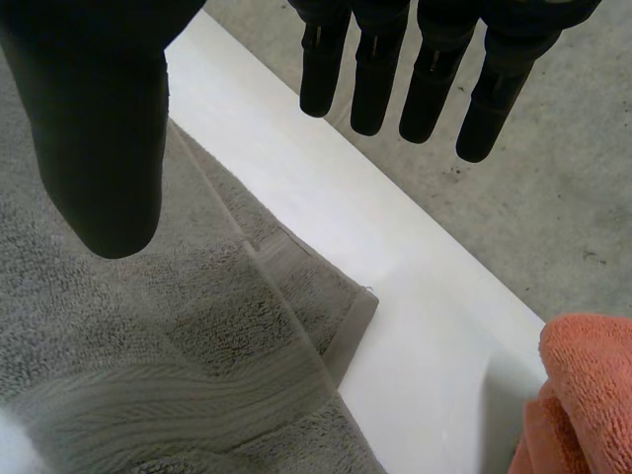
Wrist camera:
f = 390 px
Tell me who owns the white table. Can't tell from the photo
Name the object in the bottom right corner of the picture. An orange towel
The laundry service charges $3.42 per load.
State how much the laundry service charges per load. The laundry service charges $3.42 per load.
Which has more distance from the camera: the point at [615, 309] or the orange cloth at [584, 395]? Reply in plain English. The point at [615, 309] is further.
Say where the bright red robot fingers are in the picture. The robot fingers are black, not red, and they are at the top of the picture.
